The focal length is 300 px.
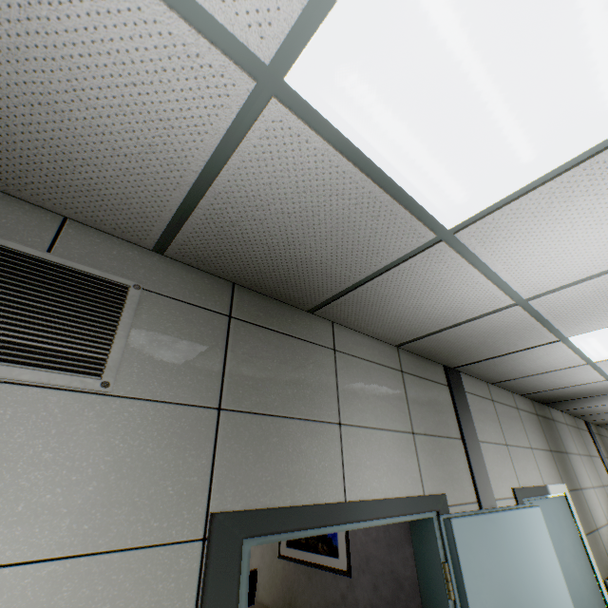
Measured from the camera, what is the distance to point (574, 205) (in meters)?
1.29

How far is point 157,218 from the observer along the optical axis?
1.32 metres

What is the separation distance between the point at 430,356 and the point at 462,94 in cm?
239

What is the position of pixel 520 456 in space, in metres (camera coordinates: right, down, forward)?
(2.51, 1.77, 3.54)

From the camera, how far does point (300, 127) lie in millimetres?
985

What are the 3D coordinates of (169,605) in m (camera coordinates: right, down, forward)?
(-0.46, 1.03, 1.04)

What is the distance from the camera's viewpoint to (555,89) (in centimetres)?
90

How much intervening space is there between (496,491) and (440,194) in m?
3.00

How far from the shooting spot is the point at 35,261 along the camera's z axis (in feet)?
3.82

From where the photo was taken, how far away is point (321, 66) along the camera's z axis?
839mm

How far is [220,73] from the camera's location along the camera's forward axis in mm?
851

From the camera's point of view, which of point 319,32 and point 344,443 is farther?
point 344,443

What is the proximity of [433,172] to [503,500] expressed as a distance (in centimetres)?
324

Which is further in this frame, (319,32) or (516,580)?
(516,580)

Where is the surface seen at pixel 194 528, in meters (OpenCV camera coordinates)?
(-0.43, 0.87, 1.18)

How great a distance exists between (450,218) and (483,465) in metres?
2.58

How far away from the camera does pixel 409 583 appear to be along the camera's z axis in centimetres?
279

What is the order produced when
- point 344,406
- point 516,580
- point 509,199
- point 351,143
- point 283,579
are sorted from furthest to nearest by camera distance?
point 283,579 > point 516,580 > point 344,406 > point 509,199 > point 351,143

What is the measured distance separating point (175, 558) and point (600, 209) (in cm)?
221

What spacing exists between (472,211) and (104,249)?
163 centimetres

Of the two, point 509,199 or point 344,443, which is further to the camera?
point 344,443

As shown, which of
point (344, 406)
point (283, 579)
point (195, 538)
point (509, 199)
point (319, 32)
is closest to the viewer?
point (319, 32)

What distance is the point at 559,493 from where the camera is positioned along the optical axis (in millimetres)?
3877
